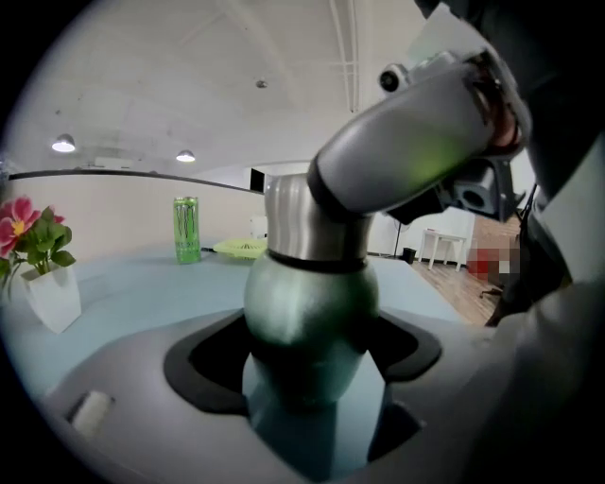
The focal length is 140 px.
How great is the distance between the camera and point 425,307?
0.158 meters

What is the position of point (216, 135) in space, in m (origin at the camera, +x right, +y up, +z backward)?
(-2.623, 3.211, -3.353)

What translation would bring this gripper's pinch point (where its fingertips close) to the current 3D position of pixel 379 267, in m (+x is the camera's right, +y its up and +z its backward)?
(0.178, -0.013, -0.210)

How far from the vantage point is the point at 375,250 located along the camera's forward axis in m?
2.992

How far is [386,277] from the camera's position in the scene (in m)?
0.265

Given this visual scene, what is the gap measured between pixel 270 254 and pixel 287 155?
3.891m

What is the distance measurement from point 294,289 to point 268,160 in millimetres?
4140

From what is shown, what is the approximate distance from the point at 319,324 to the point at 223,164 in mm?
5127

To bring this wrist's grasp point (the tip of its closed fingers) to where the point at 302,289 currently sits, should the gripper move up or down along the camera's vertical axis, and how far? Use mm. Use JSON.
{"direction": "up", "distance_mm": 30}

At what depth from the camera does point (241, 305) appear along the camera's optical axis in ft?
0.538

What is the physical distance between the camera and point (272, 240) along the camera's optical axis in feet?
0.254

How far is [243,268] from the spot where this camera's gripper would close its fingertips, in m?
0.211

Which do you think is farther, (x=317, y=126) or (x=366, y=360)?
(x=317, y=126)

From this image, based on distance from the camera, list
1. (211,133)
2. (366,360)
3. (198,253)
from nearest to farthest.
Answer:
(366,360) → (198,253) → (211,133)

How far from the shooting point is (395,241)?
2788mm

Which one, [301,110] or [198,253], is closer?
[198,253]

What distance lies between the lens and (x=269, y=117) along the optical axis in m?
2.957

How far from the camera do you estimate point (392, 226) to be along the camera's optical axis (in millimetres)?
2775

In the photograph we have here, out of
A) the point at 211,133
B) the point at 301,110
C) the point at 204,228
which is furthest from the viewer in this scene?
the point at 211,133

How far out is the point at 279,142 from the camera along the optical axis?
3190mm

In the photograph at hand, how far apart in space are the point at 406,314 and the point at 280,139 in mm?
4112

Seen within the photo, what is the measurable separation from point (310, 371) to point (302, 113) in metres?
4.205

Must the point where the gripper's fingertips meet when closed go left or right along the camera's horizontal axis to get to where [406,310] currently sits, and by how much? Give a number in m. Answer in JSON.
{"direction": "right", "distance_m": 0.132}

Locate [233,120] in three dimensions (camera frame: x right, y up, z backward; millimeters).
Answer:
(-1984, 3414, -3069)

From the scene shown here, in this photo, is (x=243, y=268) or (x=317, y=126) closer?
(x=243, y=268)

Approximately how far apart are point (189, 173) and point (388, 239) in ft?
22.363

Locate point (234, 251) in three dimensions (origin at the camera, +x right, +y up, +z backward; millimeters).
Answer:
(-153, -25, -300)
